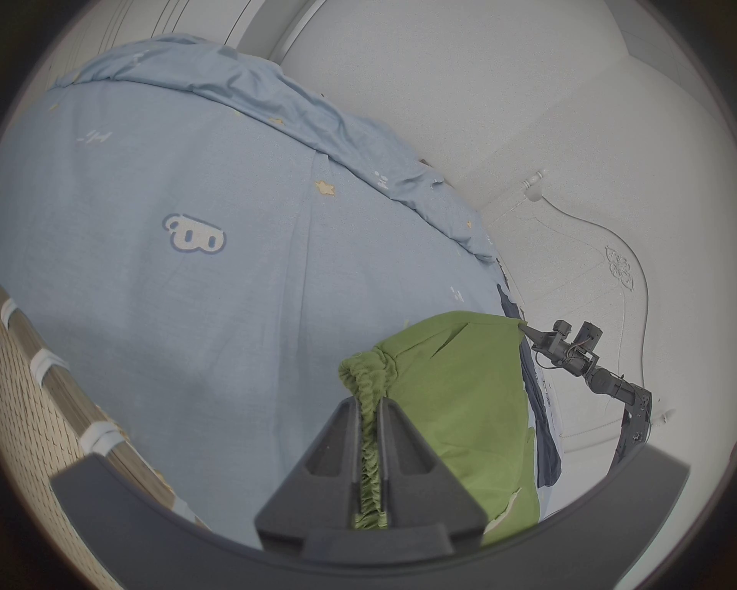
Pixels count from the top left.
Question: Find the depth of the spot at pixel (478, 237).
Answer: The depth is 63.4 centimetres.

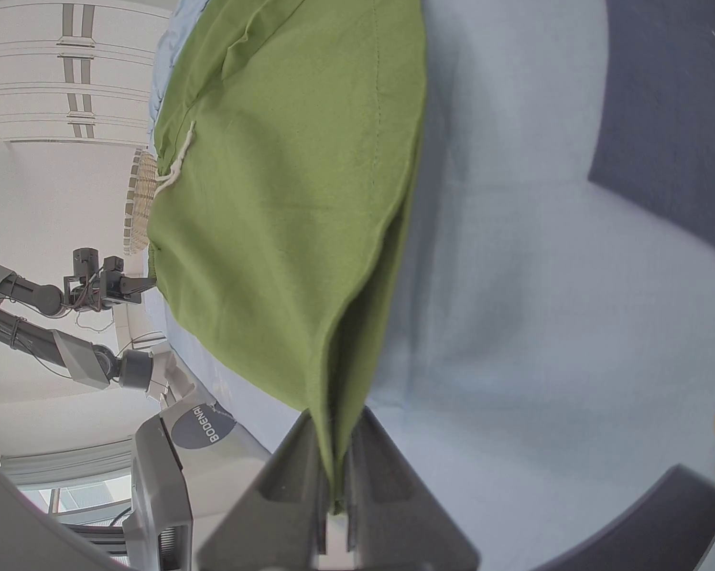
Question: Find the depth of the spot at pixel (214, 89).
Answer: The depth is 18.1 centimetres.

